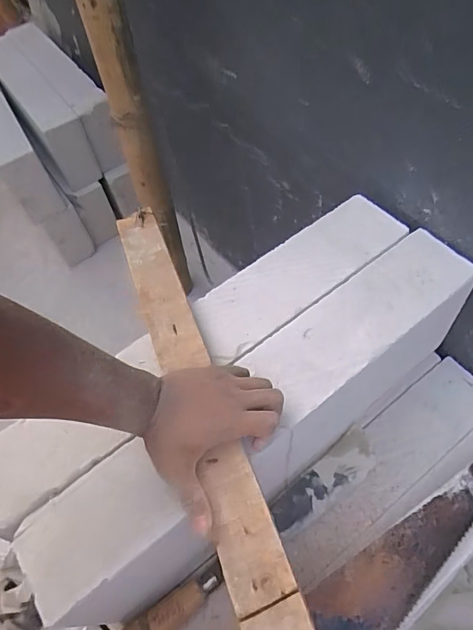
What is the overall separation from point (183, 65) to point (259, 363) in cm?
72.9

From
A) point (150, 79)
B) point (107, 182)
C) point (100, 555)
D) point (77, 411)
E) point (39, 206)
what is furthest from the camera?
point (107, 182)

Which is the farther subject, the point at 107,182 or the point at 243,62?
the point at 107,182

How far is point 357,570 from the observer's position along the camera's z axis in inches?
20.11

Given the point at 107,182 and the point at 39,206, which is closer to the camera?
the point at 39,206

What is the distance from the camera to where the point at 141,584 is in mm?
537

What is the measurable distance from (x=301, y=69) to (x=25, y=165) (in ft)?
2.646

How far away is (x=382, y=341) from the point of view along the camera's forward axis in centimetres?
51.2

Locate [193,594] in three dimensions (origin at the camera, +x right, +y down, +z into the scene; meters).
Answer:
(-0.052, 0.342, 0.566)

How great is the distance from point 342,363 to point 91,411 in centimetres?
26.9

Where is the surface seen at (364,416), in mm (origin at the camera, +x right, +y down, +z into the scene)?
(186, 147, 657)

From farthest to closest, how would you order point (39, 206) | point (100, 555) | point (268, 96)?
point (39, 206), point (268, 96), point (100, 555)

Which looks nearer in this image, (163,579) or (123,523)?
(123,523)

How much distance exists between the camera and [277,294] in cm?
56.3

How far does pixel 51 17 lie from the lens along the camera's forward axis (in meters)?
1.449

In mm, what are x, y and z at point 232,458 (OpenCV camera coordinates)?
(-4, 134, 429)

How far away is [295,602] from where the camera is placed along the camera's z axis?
36.9cm

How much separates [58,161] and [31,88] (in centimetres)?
33.5

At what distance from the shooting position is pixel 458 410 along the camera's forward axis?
25.69 inches

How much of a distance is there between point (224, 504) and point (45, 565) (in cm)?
17.9

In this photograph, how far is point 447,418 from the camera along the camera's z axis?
0.648 meters

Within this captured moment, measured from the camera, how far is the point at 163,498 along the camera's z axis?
448 millimetres

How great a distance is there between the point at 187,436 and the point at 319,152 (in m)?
0.491
